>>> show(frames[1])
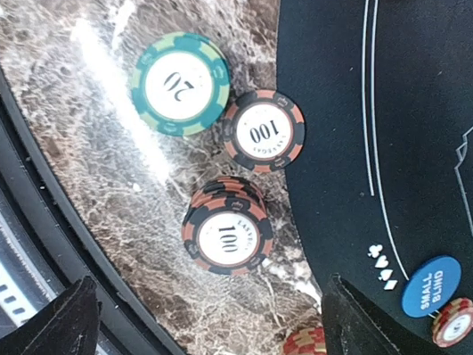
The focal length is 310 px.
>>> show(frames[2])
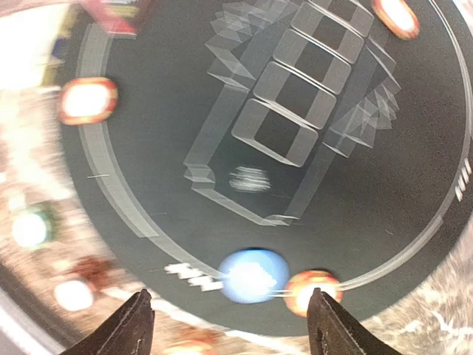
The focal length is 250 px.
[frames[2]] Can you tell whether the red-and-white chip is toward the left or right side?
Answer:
Left.
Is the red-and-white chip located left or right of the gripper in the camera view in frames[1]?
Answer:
Right.
